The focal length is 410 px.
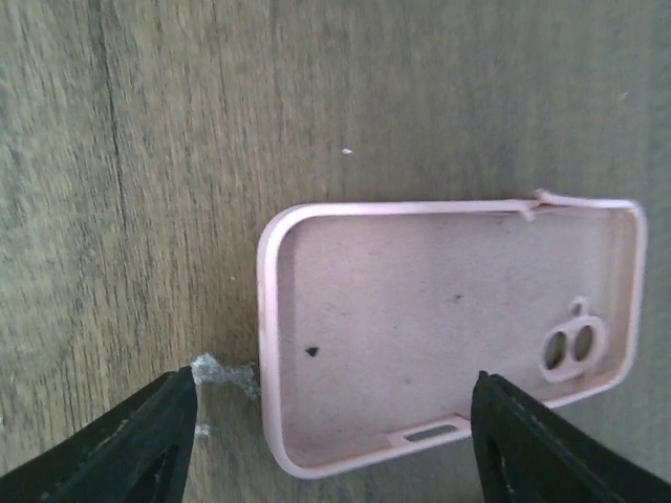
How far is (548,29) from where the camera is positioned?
0.14 meters

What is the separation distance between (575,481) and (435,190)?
90 mm

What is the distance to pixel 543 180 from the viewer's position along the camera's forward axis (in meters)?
0.15

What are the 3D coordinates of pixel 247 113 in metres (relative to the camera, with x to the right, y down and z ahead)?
(-0.022, -0.035, 0.104)

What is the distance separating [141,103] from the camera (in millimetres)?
94

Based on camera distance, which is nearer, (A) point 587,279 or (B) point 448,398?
(B) point 448,398

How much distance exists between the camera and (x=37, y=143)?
8.7 cm

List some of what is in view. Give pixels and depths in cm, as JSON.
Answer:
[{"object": "wooden worktop", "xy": [157, 157], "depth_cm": 9.7}, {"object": "empty pink rounded-rectangle phone case", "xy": [451, 330], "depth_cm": 14.1}]

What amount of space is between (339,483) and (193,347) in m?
0.07

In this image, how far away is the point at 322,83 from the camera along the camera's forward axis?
11.0 cm

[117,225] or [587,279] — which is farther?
[587,279]

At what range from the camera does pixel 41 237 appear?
9.0 centimetres

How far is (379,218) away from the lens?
0.402 feet

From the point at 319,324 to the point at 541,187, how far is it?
0.316ft

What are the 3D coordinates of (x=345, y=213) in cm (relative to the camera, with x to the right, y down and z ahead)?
(0.3, -1.0, 11.1)

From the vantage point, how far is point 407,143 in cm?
12.3

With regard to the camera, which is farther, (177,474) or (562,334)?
(562,334)
